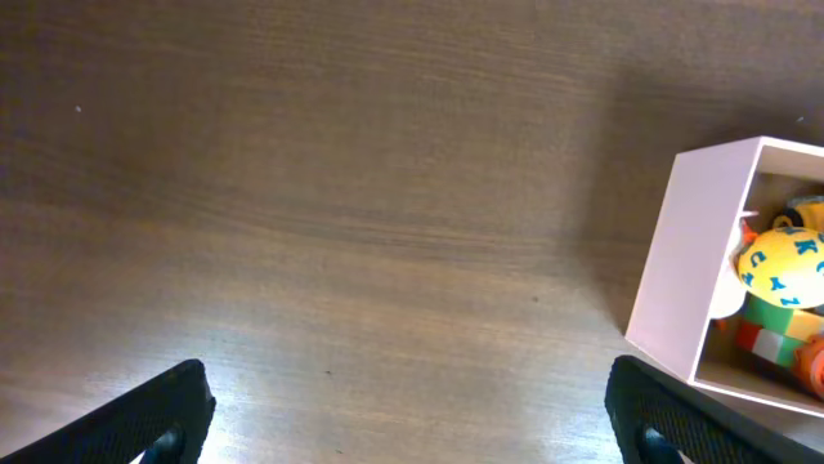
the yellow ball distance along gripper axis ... 20.6 cm
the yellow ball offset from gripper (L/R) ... right 28.2 cm
